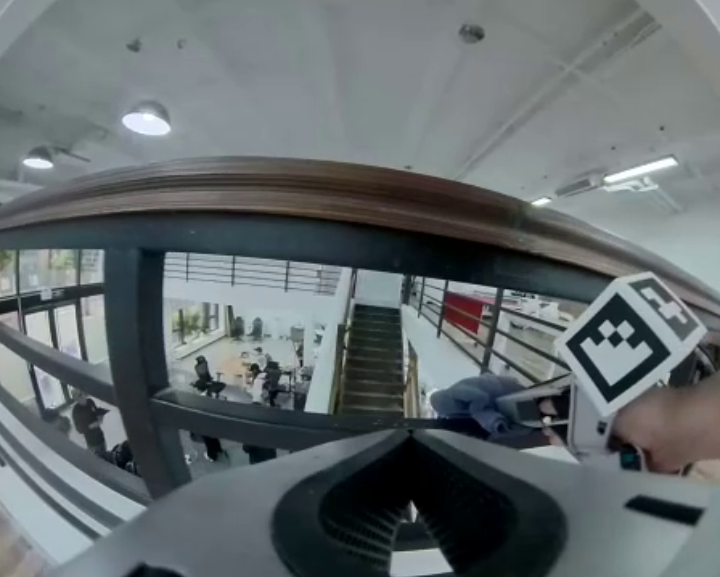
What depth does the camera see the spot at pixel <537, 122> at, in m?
I'd estimate 2.688 m.

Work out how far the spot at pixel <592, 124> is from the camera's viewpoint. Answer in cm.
I'd say 210.8 cm.

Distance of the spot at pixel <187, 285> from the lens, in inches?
267.2 in.

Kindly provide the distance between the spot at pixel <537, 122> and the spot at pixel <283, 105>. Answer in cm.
I get 427.0 cm.

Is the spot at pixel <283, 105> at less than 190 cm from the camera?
No

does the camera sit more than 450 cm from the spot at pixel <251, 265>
Yes

